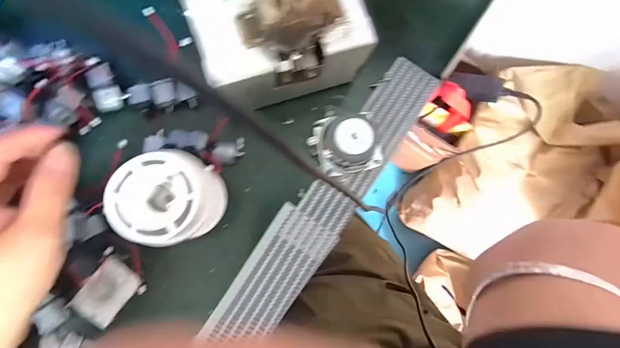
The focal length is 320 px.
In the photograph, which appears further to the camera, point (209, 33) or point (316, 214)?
point (316, 214)

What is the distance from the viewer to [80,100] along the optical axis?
0.877 feet

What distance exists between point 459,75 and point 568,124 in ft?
0.83

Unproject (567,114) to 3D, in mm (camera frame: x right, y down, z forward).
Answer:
(561, -129, 704)

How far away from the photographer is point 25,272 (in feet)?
0.56

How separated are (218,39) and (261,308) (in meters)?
0.22

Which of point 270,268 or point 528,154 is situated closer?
point 270,268

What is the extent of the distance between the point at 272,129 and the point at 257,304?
0.16 m

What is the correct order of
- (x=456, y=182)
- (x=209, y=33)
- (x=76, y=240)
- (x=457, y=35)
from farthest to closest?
(x=456, y=182) → (x=457, y=35) → (x=76, y=240) → (x=209, y=33)

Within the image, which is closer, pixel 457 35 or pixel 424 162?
pixel 457 35

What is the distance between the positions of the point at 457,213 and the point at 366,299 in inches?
22.63

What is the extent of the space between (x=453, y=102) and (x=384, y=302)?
0.46 metres

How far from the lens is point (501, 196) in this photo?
75.3cm

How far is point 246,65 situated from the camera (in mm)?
221

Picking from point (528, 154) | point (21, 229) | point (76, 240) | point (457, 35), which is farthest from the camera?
point (528, 154)

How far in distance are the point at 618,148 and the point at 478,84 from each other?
0.31 metres

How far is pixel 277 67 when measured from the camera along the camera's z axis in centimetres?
22.7

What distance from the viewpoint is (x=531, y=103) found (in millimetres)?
719

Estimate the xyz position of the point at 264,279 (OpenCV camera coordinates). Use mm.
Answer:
(-39, 93, 281)

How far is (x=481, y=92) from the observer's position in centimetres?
75.3

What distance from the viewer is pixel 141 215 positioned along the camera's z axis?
0.20 m

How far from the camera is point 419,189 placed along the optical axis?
3.161 ft

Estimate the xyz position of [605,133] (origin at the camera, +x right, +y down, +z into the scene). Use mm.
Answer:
(674, -92, 736)
